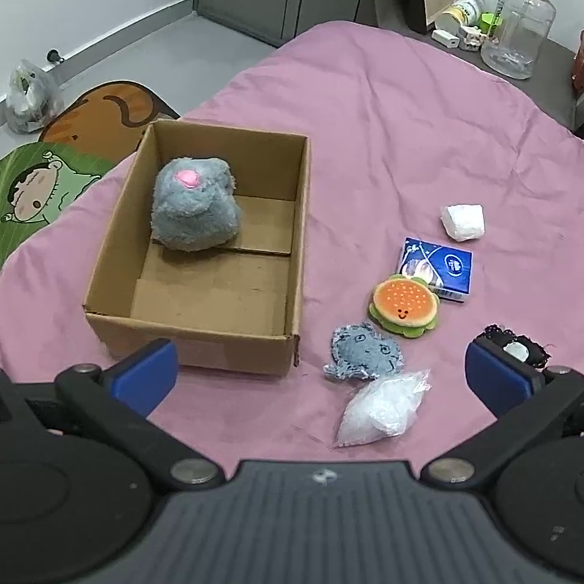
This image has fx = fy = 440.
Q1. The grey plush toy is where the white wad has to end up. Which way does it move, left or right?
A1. left

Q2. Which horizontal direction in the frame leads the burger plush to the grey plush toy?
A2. left

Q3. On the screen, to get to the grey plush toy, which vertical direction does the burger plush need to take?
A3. up

